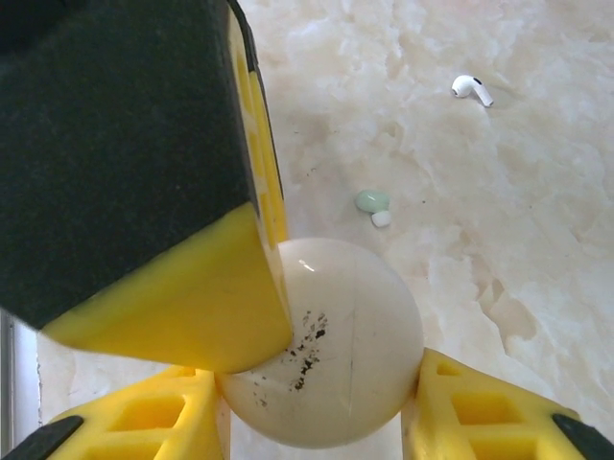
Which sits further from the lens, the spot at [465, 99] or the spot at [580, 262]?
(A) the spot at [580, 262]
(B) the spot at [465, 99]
B
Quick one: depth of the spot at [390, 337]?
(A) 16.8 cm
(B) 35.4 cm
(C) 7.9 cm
C
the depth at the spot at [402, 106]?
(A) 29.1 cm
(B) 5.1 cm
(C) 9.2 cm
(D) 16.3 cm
A
